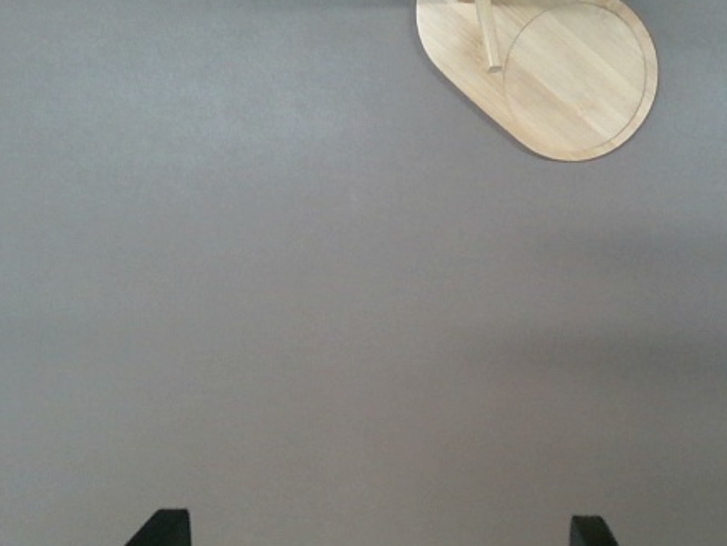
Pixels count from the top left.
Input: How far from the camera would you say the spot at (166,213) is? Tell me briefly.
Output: 610 millimeters or so.
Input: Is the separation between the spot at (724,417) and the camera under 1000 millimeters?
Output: yes
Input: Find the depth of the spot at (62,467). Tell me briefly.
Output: About 669 millimeters.
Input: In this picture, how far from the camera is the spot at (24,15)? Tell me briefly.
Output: Close to 595 millimeters.
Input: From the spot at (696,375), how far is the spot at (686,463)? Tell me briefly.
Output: Close to 90 millimeters.
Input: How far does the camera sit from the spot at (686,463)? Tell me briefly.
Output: Around 591 millimeters.
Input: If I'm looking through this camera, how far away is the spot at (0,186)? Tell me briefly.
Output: Somewhere near 624 millimeters.
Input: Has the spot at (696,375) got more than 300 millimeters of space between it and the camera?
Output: yes
